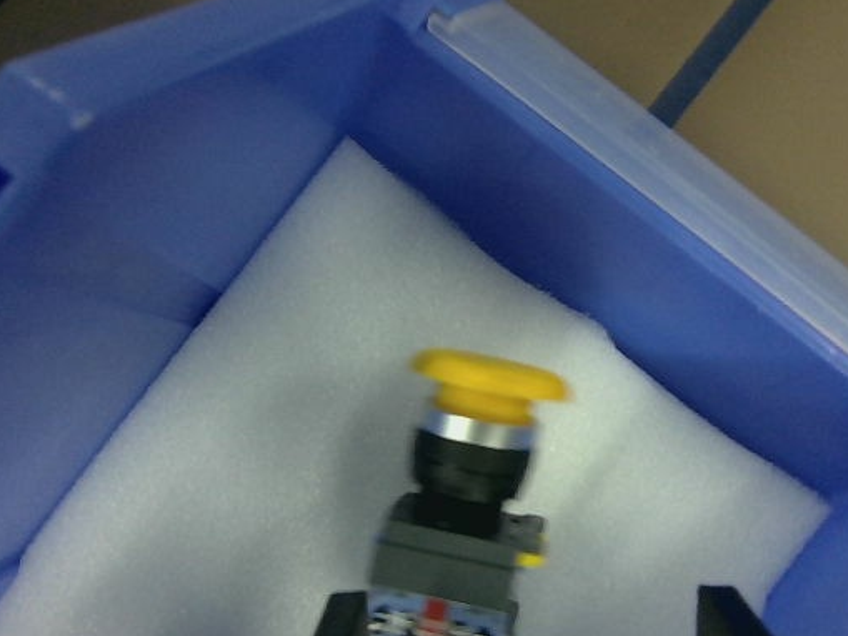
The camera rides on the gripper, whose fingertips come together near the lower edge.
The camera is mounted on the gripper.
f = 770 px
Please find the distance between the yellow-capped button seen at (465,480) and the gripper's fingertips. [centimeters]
3.5

